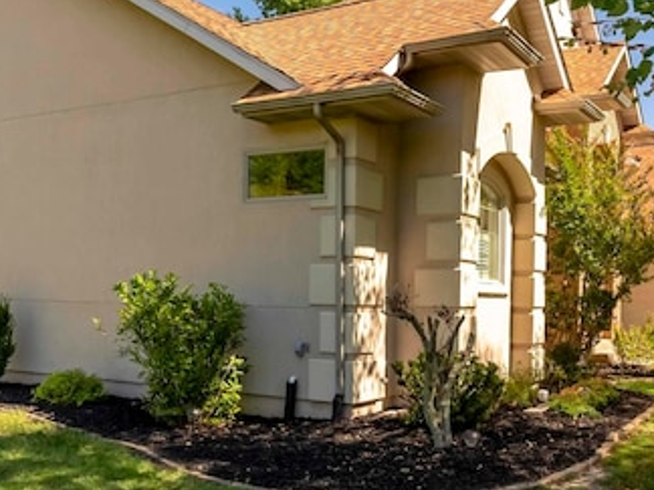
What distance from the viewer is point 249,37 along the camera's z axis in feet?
35.6

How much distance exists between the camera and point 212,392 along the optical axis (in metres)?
8.55

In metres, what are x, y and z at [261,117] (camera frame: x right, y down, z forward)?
(-0.82, -1.59, 9.04)

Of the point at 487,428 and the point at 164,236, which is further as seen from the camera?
the point at 164,236

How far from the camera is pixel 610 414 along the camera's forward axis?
30.4 ft

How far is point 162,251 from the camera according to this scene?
10039mm

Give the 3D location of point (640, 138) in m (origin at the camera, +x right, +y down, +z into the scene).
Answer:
(7.73, -2.64, 17.88)

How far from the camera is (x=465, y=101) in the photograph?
9.10m

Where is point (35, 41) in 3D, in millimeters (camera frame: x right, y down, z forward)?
(-4596, -3216, 11443)

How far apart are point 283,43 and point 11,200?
16.7 ft

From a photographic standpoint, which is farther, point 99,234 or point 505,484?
point 99,234

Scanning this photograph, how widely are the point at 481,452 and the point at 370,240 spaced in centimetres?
291

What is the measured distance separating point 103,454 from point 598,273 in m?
8.24

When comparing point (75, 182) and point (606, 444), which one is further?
point (75, 182)

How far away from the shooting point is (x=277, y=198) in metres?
9.12

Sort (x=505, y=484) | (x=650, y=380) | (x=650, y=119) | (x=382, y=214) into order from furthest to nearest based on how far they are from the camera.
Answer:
(x=650, y=119) → (x=650, y=380) → (x=382, y=214) → (x=505, y=484)

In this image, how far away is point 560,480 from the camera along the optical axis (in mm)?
6503

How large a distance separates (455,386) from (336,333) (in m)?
1.51

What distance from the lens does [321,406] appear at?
8694mm

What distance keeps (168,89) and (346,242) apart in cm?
353

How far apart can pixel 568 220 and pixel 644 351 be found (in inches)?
206

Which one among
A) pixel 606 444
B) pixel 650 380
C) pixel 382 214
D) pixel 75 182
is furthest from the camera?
pixel 650 380

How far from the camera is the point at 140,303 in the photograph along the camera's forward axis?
8.51 meters
